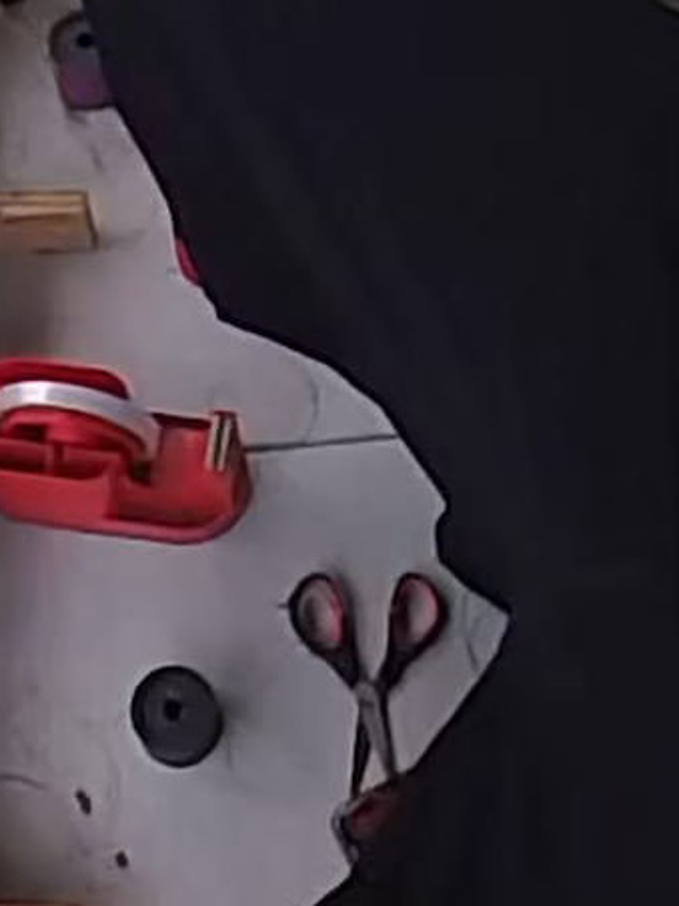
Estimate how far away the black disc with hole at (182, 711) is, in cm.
82.4
